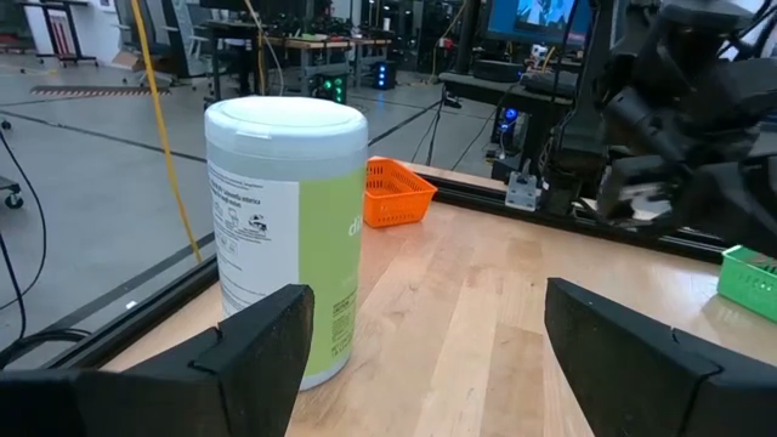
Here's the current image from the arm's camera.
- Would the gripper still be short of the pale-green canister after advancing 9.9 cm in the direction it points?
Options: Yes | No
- Yes
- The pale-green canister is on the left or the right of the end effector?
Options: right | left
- left
